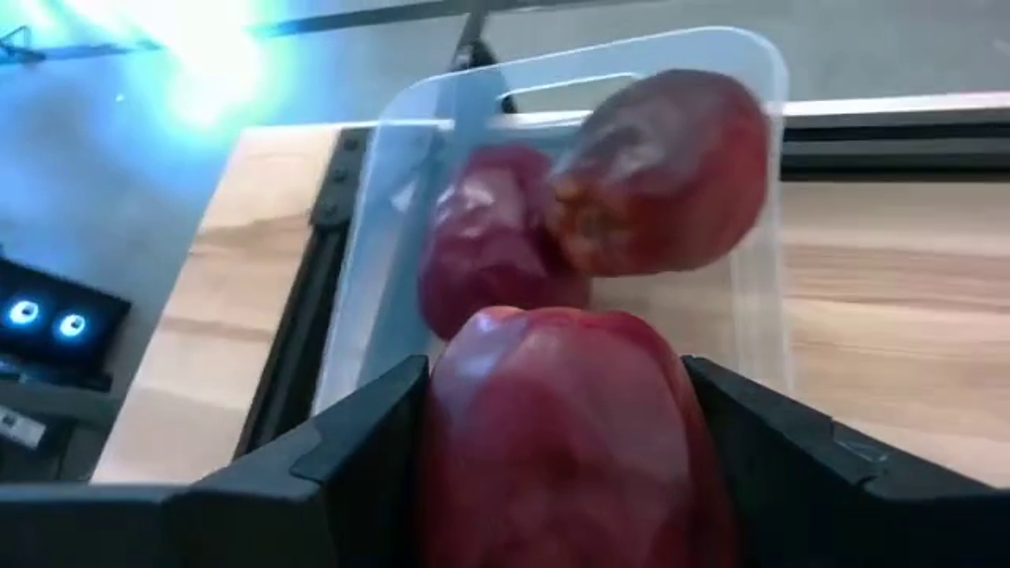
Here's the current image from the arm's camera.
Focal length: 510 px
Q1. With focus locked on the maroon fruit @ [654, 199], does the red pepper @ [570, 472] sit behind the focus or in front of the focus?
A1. in front of the focus

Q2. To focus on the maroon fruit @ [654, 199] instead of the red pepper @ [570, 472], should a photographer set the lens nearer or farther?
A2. farther

